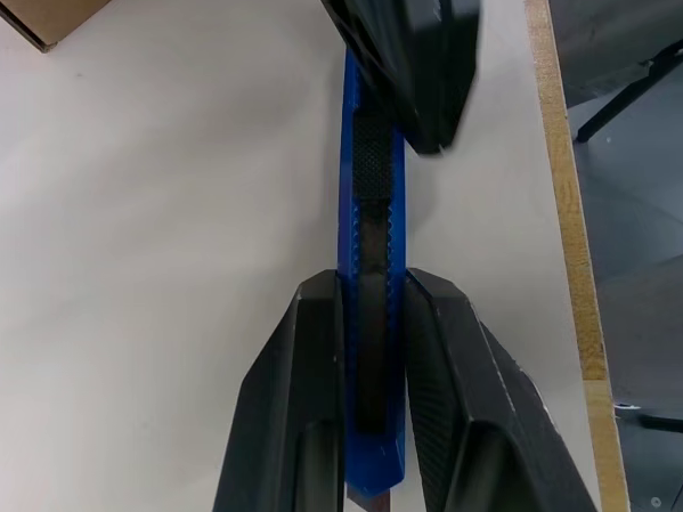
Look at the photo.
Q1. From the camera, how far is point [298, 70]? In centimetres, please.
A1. 12.8 centimetres

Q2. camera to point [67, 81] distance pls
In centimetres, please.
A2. 15.1 centimetres

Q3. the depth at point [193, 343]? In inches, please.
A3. 4.4 inches

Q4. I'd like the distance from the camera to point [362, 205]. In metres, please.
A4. 0.096 metres

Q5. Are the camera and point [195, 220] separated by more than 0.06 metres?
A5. yes

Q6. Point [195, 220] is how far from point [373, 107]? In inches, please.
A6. 2.2 inches

